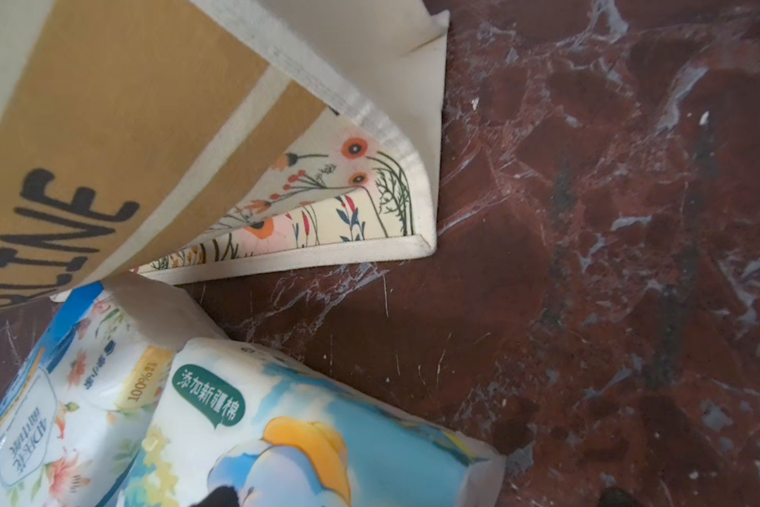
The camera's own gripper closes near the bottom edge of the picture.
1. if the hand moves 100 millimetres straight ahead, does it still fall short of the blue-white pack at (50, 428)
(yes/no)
No
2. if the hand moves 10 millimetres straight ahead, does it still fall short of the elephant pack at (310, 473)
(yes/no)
Yes
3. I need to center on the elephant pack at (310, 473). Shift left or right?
Left
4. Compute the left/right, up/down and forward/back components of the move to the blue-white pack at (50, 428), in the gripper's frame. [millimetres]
Left 166 millimetres, down 40 millimetres, forward 61 millimetres
